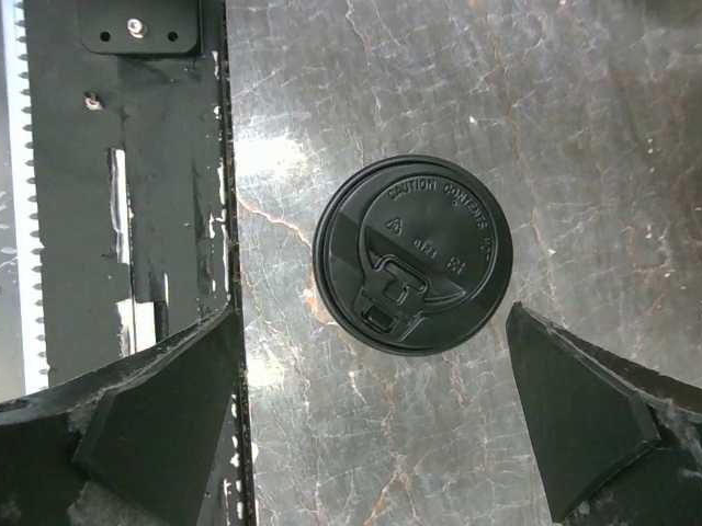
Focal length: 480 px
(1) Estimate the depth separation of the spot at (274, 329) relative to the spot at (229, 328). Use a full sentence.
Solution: The front-to-back separation from the spot at (229, 328) back to the spot at (274, 329) is 6.9 inches.
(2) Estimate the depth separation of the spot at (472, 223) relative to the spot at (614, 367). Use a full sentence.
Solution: The front-to-back separation from the spot at (614, 367) back to the spot at (472, 223) is 4.3 inches.
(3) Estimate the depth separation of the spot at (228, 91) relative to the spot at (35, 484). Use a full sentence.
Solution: The front-to-back separation from the spot at (35, 484) back to the spot at (228, 91) is 9.8 inches.
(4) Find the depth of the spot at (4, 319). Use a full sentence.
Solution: Along the camera's viewing axis, the spot at (4, 319) is 12.0 inches out.
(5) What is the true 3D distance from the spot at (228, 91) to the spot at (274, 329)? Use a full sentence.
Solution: The direct distance between the spot at (228, 91) and the spot at (274, 329) works out to 6.2 inches.
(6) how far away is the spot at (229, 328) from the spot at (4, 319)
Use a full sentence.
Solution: As the crow flies, the spot at (4, 319) to the spot at (229, 328) is 9.5 inches.
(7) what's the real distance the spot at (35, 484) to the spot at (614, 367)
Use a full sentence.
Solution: Measured in 3D, the distance from the spot at (35, 484) to the spot at (614, 367) is 3.9 inches.
